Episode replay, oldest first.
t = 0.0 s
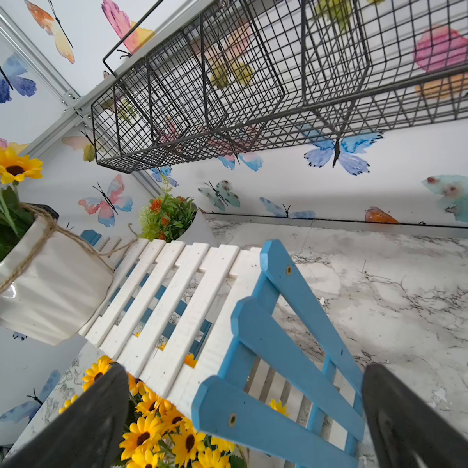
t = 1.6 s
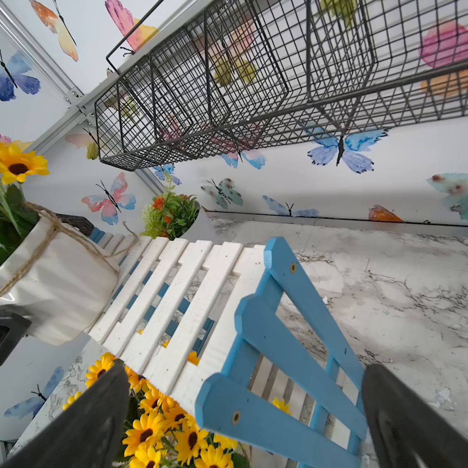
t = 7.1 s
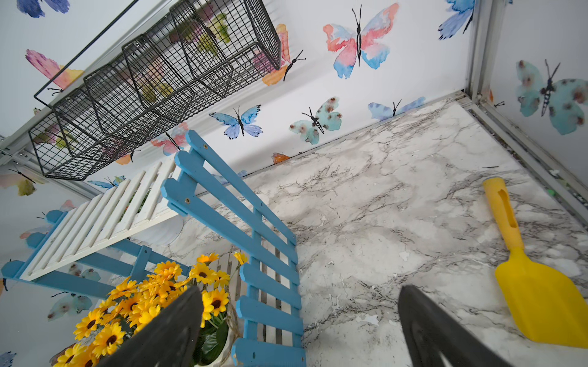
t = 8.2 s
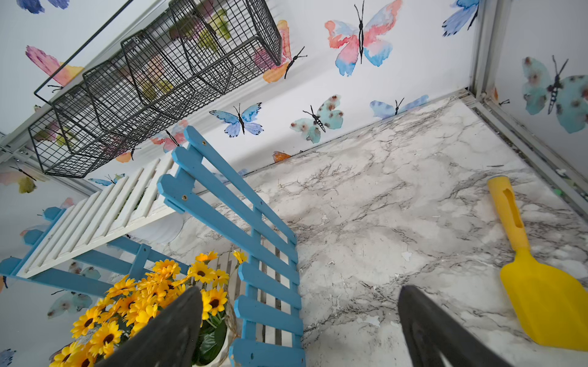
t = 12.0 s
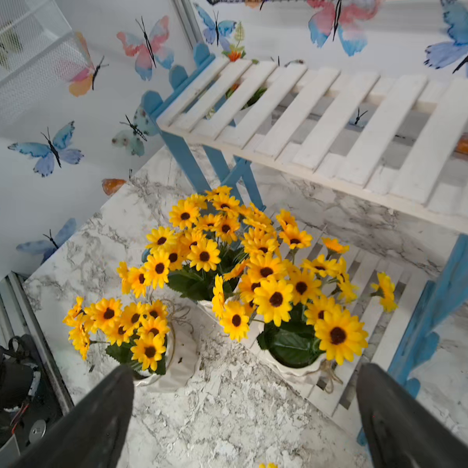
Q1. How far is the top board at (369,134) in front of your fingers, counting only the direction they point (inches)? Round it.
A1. 5 inches from the fingertips.

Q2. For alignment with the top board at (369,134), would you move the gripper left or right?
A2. Right, no doubt.

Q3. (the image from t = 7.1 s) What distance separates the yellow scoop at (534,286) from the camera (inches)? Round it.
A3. The yellow scoop at (534,286) sits about 10 inches away.

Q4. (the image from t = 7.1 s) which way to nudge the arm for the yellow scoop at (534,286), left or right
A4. From what I can see, right.

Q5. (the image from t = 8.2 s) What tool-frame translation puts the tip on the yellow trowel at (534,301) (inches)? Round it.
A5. Should be 11 inches right, 5 inches down and 4 inches forward.

